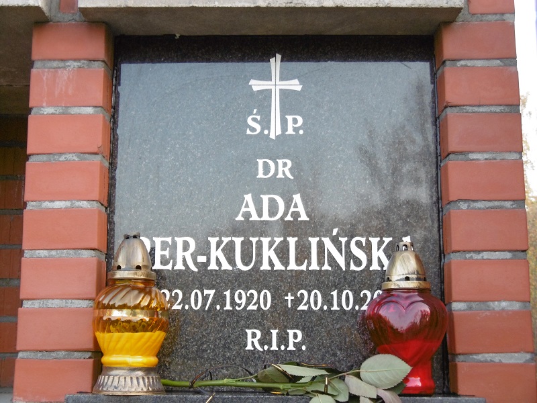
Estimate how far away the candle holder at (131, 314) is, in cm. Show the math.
Edge pixels: (130, 234), (130, 395)
Physical span ≈ 24.7 cm
Apparent span = 395 - 234 = 161 px
Focal length ≈ 910 px
Distance = focal length * physical span / apparent span = 910 * 24.7 / 161 = 139.6 cm
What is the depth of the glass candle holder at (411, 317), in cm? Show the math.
Edge pixels: (403, 241), (429, 394)
Physical span ≈ 24.0 cm
Apparent span = sqrt((429 - 403)^2 + (394 - 241)^2) = 155 px
Distance = focal length * physical span / apparent span = 910 * 24.0 / 155 = 140.9 cm
